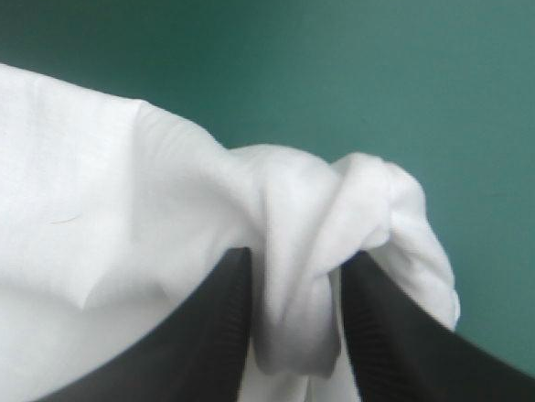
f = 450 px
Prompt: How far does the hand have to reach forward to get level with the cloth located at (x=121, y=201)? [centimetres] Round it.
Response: 3

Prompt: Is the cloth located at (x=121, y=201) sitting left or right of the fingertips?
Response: left

